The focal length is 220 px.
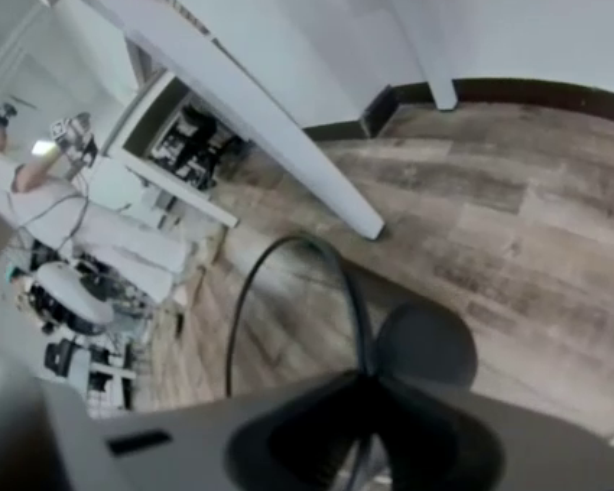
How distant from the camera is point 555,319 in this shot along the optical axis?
0.186m

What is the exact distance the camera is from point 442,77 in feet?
1.581

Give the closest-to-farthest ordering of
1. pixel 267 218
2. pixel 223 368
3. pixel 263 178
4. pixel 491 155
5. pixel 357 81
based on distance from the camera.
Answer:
pixel 491 155 < pixel 357 81 < pixel 223 368 < pixel 267 218 < pixel 263 178

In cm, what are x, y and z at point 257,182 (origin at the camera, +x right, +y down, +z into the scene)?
(-30.9, -38.5, 136.7)

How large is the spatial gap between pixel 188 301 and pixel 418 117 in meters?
1.476

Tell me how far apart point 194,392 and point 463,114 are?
5.122 ft

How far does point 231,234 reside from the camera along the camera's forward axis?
50.53 inches

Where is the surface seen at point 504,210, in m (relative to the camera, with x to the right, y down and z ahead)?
(0.390, -0.084, 0.321)

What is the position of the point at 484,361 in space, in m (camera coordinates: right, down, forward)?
(0.283, 0.193, 0.247)

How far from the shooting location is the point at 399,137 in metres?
0.651

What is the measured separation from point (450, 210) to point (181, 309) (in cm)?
151.5

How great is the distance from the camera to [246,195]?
1415 mm

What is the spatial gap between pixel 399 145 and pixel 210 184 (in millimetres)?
2369

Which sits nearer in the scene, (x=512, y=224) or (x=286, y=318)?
(x=512, y=224)

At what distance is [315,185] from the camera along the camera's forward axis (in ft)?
1.342

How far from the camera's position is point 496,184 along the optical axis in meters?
0.355

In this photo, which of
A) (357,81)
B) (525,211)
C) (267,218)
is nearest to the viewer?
(525,211)

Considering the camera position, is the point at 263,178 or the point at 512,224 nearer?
the point at 512,224

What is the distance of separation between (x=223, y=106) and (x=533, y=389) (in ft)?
2.067

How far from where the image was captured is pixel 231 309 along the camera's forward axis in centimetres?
91.1

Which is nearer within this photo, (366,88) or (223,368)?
(366,88)

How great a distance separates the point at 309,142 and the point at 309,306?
41.5cm

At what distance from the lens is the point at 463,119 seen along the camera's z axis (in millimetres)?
498
